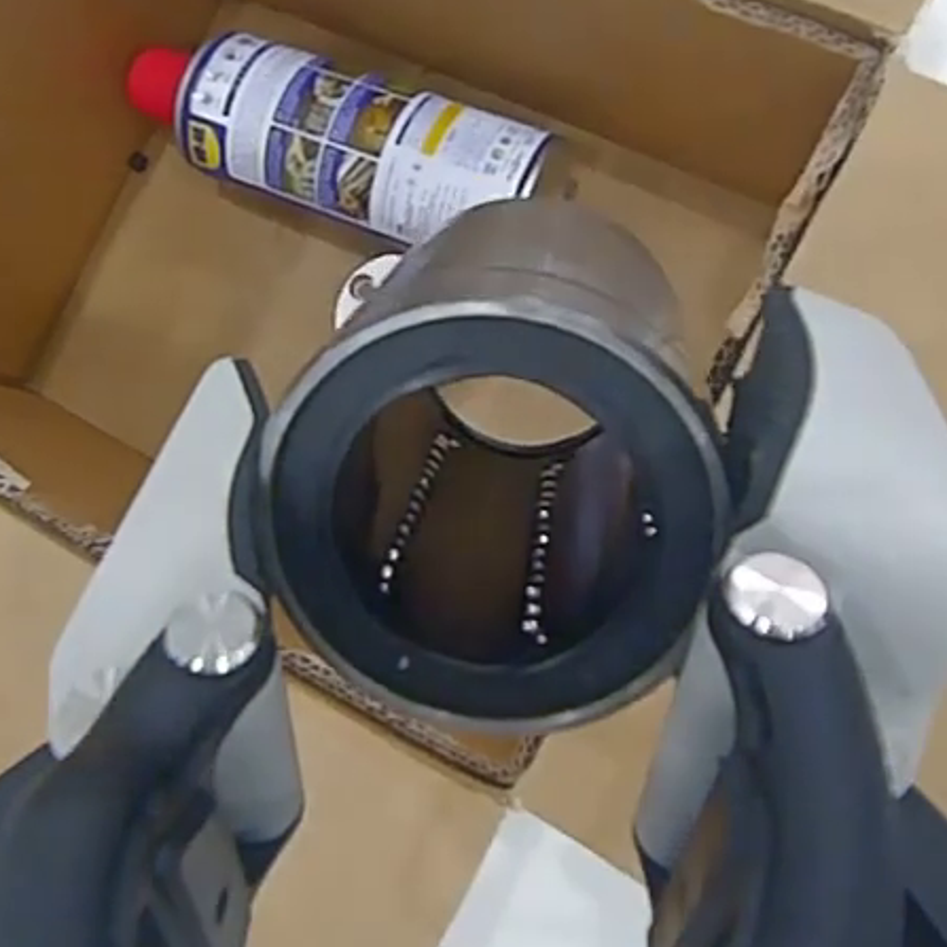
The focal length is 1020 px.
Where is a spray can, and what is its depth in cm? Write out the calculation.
Pixel: (259, 113)
Opposite edges: (311, 208), (355, 75)
Span in the image = sqrt((355 - 311)^2 + (208 - 75)^2) = 140 px
True span: about 5.7 cm
Depth = focal length * true span / span in the image = 1020 * 5.7 / 140 = 41.5 cm
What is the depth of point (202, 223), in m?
0.487
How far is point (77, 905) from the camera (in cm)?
6.6
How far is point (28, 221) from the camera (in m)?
0.446
